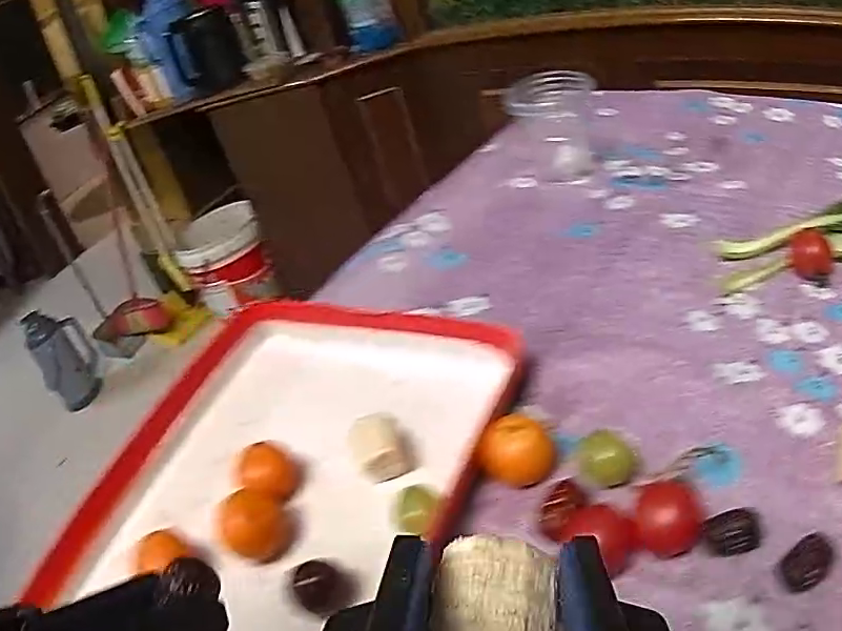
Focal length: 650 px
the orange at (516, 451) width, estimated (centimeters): 3.7
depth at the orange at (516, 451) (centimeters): 30.5
